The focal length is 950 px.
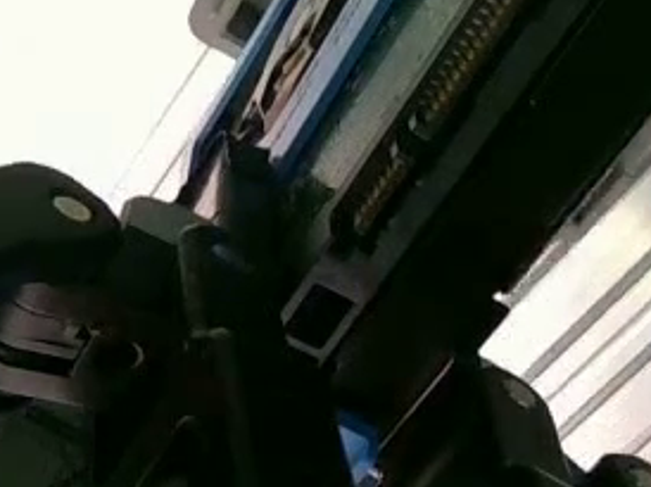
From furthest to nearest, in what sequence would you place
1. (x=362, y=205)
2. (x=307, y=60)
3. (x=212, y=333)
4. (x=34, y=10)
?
(x=34, y=10) → (x=307, y=60) → (x=362, y=205) → (x=212, y=333)

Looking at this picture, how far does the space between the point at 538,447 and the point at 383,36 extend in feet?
0.208

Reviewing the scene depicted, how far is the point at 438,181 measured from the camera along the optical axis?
0.382 ft

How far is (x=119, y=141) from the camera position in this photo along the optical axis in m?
0.444

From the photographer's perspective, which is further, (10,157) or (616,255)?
(616,255)

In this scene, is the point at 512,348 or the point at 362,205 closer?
the point at 362,205

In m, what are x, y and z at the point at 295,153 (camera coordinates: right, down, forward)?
(-0.005, -0.014, 0.153)

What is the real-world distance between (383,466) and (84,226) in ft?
0.173

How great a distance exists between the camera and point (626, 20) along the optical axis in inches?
4.23

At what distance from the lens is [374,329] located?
0.406ft

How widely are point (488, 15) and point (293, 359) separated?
0.047 m

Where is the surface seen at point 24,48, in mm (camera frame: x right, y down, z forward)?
(-136, -88, 422)

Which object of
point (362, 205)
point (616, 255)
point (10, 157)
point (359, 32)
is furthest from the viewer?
point (616, 255)

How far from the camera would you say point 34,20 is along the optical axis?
41.7 cm

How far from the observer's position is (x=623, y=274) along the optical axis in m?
0.482

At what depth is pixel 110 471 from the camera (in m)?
0.102

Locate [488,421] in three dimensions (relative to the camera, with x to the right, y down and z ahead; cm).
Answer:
(2.0, 2.2, 11.7)

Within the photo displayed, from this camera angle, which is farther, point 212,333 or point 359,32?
point 359,32

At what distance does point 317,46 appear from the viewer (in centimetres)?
17.3

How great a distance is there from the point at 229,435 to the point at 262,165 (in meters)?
0.078

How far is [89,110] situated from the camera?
1.432 feet

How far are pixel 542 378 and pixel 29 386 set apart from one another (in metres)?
0.438

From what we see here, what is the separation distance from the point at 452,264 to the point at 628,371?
1.384 ft
